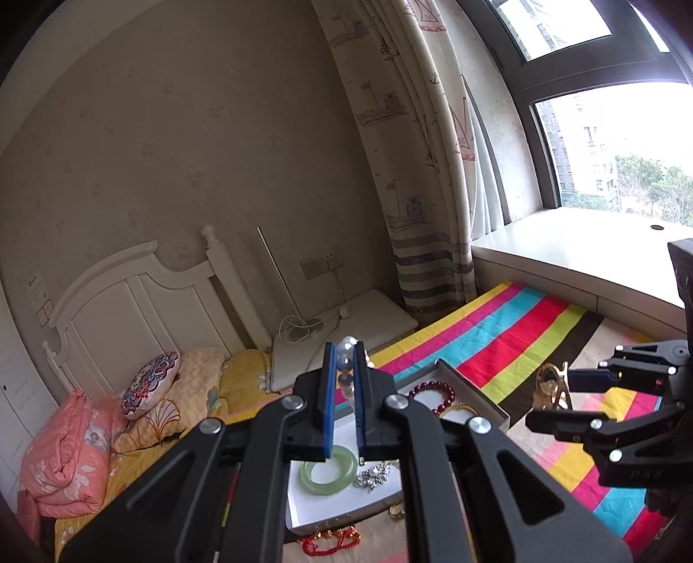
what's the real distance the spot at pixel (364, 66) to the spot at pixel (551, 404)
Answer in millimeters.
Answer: Approx. 1024 millimeters.
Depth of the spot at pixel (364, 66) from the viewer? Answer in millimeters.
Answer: Approx. 703 millimeters.
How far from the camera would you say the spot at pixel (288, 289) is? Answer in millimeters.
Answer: Approx. 1069 millimeters.
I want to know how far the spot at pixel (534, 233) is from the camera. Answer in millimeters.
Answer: Approx. 595 millimeters.
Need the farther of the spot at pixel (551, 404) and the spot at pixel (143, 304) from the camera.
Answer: The spot at pixel (143, 304).
